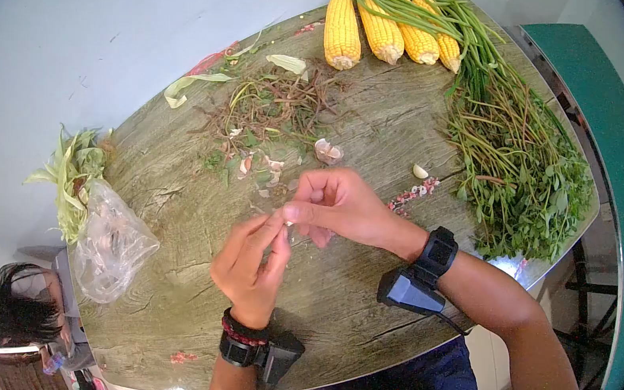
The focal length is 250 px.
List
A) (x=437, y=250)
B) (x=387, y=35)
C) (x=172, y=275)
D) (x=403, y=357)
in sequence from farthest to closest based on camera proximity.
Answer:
(x=172, y=275), (x=387, y=35), (x=403, y=357), (x=437, y=250)

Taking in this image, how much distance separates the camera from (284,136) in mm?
330

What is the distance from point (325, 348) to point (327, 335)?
1.9 centimetres

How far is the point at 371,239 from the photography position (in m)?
0.23

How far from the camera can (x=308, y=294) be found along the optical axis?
0.29 meters

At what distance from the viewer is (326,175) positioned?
0.25 meters

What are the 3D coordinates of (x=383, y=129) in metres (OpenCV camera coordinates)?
(0.096, -0.086, 0.309)

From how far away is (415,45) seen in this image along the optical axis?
0.28 metres

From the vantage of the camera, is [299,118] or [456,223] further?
[299,118]

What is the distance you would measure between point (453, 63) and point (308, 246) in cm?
33.7

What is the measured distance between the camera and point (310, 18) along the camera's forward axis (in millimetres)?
378

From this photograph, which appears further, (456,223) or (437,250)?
(456,223)

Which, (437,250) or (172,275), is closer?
(437,250)

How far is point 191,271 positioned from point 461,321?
0.38 m

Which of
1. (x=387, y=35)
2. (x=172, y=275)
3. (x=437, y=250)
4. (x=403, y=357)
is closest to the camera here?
(x=437, y=250)

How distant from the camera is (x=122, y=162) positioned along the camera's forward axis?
0.40 m

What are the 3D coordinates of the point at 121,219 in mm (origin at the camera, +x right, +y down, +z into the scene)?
(-322, 41, 323)

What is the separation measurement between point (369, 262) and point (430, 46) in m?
0.30

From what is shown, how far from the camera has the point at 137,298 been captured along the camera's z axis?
331 millimetres

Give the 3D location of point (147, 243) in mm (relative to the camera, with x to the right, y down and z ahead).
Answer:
(-259, 77, 317)

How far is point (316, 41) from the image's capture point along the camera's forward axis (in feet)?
1.20

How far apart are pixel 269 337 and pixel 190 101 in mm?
409

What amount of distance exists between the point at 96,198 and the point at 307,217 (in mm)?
403
